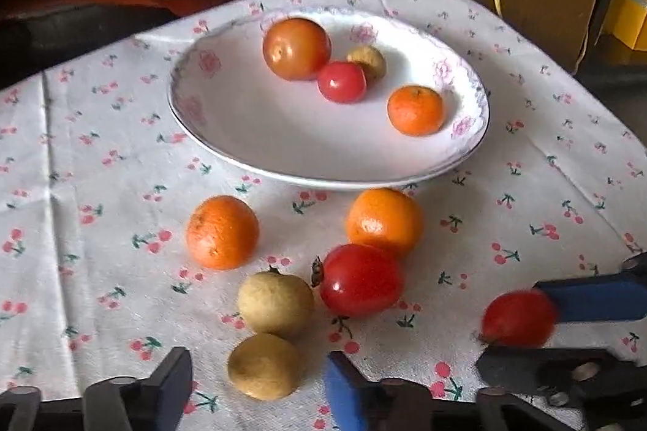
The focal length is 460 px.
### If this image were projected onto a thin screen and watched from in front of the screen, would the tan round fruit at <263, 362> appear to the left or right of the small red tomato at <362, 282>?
Left.

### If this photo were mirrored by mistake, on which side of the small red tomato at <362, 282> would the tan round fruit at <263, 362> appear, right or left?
Right.

